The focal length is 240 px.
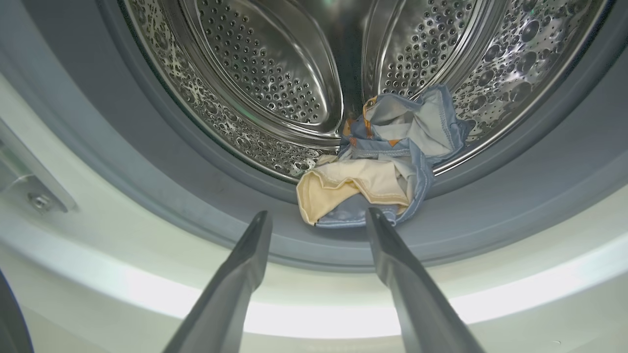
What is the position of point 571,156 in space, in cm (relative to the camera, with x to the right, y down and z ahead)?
(17.1, -2.1, 15.3)

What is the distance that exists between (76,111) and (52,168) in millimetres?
40

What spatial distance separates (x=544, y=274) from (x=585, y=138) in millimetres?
101

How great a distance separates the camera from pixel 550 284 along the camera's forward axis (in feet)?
0.58

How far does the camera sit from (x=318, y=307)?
19.7cm

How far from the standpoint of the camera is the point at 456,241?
169 millimetres

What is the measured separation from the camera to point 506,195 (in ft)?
0.57

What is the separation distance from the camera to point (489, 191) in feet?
0.61

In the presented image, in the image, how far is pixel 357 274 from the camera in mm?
186

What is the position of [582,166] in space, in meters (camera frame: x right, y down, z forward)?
(0.170, -0.013, 0.145)

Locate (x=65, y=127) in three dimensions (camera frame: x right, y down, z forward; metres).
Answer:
(-0.114, -0.028, 0.106)

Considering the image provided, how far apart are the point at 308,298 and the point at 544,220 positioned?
17.1cm

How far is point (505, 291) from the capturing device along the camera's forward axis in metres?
0.19

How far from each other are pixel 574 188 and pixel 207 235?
0.764 ft

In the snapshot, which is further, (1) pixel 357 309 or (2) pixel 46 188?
(1) pixel 357 309

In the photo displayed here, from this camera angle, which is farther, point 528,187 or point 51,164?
point 528,187

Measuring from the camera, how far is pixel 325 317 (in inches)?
7.88

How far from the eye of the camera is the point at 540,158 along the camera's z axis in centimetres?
17.1

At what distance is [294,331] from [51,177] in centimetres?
18.9

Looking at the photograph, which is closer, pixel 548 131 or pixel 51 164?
pixel 51 164

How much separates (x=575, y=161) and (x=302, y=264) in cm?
19.4
